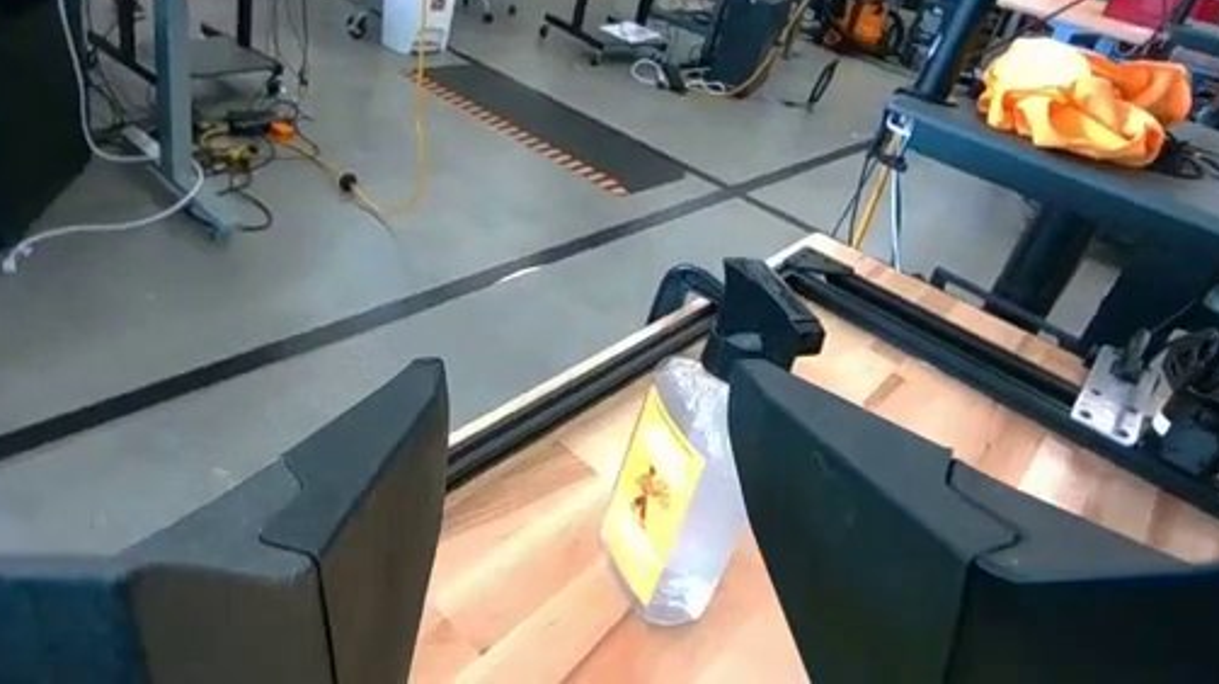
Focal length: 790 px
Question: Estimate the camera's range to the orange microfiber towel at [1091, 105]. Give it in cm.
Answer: About 97.7 cm

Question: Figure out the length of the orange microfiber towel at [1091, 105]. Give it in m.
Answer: About 0.257 m

